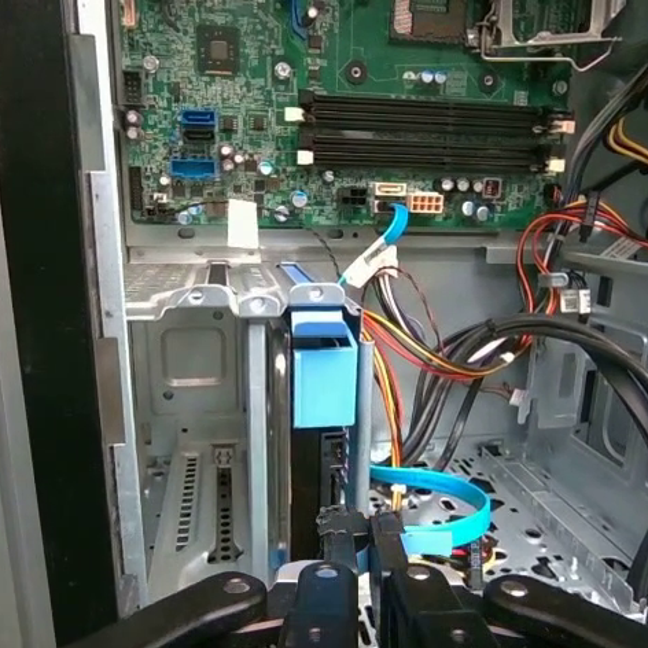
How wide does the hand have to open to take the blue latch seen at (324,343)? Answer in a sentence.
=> The estimated width of the blue latch seen at (324,343) is 20 millimeters.
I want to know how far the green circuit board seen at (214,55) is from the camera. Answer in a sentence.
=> The camera is separated from the green circuit board seen at (214,55) by 273 millimeters.
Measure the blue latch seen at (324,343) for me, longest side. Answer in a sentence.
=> A ruler laid along the blue latch seen at (324,343) would read about 39 millimeters.
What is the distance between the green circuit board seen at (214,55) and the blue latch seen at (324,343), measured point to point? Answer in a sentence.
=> From the green circuit board seen at (214,55) to the blue latch seen at (324,343) it is 182 millimeters.
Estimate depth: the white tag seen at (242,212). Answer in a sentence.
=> The white tag seen at (242,212) lies at roughly 246 millimeters from the camera.
